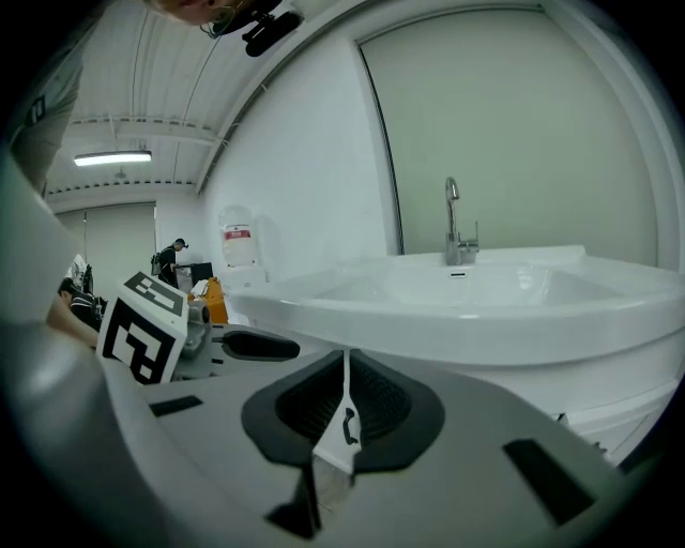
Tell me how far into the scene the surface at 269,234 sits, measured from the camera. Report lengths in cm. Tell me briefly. Relative to the camera, the surface at 269,234 sits at a depth of 117.4 cm.
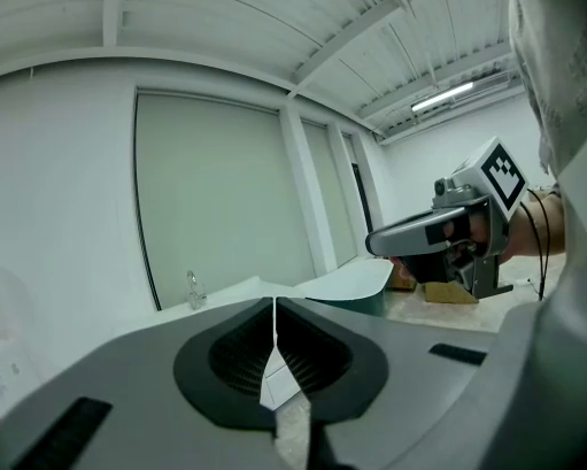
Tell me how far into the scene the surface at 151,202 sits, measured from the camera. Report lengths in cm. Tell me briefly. Relative to the camera, the surface at 151,202 sits at a depth of 96.9 cm.
